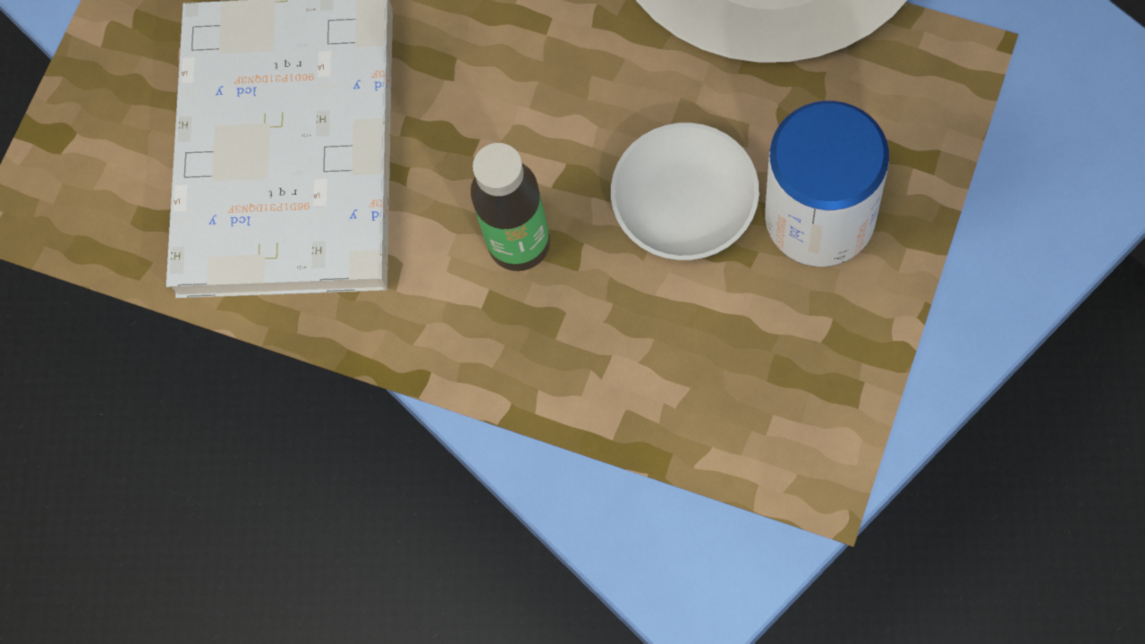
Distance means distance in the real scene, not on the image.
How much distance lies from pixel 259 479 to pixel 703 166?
80.9cm

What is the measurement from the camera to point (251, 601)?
73.08 inches

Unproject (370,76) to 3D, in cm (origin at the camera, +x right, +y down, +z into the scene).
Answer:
(-14.0, -17.0, 127.3)

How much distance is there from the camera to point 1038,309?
1.21 m

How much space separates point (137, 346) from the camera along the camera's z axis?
1.95 meters

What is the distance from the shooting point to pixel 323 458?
74.73 inches

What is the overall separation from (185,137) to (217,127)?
2.3cm

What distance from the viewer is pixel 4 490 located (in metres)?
1.91

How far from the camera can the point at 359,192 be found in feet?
4.09

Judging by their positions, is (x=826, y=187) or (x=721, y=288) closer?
(x=826, y=187)

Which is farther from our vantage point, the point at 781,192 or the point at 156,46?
the point at 156,46

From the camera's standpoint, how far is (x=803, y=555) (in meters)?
1.17

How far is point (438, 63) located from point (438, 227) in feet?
0.41

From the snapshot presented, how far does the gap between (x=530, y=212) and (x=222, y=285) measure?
0.23 m

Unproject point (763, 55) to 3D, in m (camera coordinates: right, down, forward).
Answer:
(0.131, -0.183, 1.261)

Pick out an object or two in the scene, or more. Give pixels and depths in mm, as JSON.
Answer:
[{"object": "bottle", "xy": [509, 208], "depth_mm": 1149}, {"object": "can", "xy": [825, 182], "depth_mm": 1130}]

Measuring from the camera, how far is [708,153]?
1253 millimetres
